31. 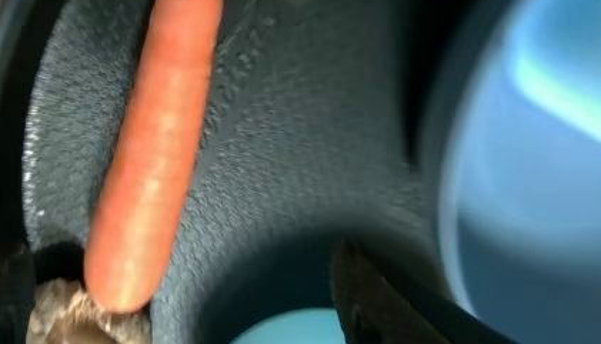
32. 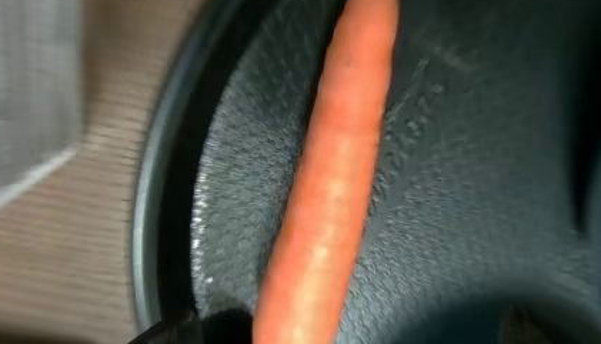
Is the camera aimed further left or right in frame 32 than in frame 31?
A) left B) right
A)
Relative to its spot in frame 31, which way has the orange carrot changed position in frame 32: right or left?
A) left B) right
B)
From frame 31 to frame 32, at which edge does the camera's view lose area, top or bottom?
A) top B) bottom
B)
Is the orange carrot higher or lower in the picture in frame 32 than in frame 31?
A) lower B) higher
A)
